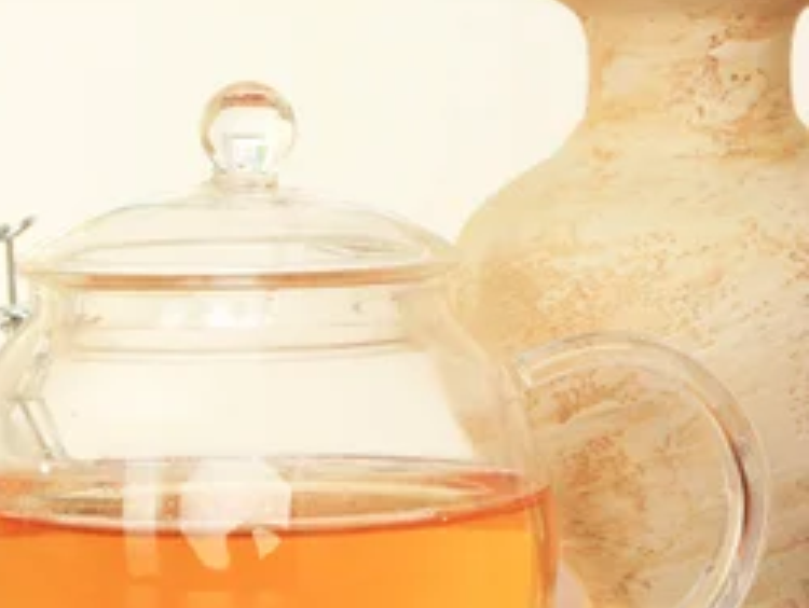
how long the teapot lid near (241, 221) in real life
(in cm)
9.1

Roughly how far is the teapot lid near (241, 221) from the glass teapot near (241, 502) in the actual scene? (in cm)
7.1

